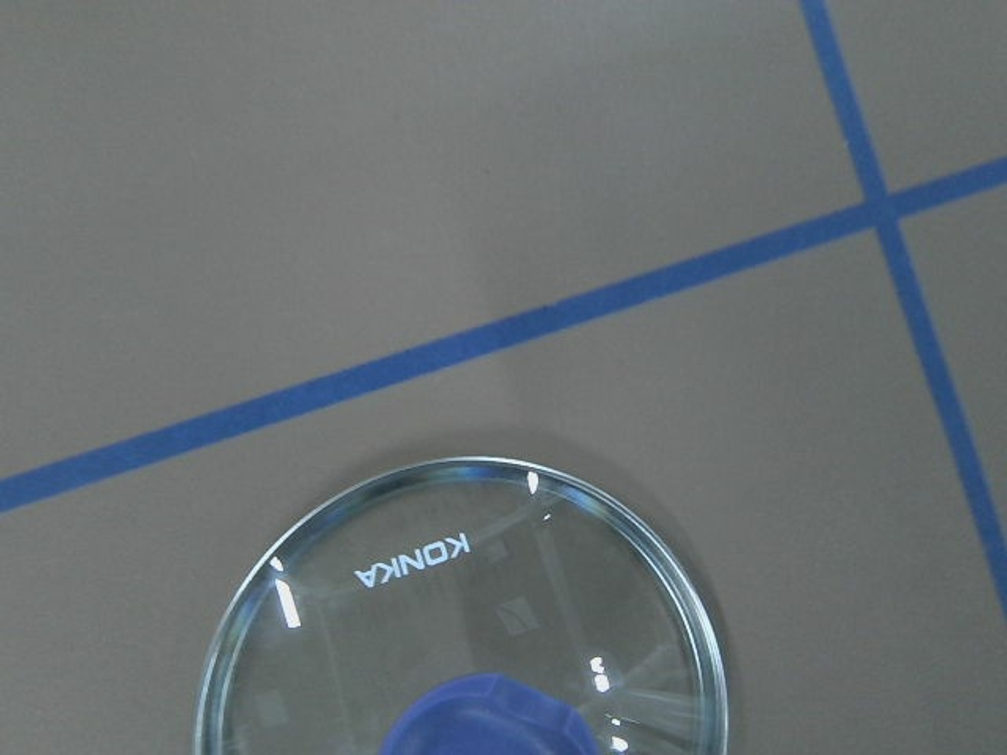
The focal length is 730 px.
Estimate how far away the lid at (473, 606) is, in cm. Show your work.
True size ≈ 15.9 cm
Edges: (230, 606), (702, 606)
Size in the image = 702 - 230 = 472 px
Depth = focal length · true size / size in the image = 730 · 15.9 / 472 = 24.6 cm
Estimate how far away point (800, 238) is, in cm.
27.3
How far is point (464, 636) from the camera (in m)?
0.25
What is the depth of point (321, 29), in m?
0.25
